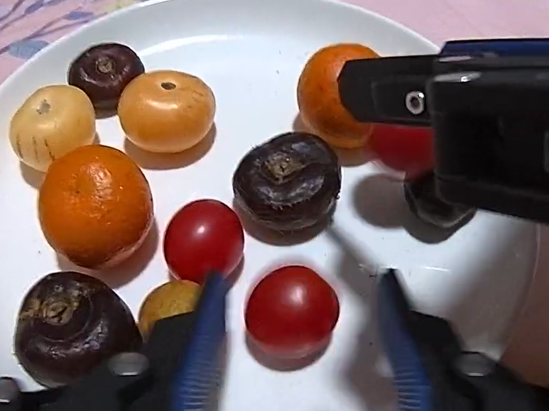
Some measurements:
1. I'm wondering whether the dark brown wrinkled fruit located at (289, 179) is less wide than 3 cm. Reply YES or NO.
NO
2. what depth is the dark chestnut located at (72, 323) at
roughly 11.9 cm
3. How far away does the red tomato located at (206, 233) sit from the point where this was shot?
roughly 14.1 cm
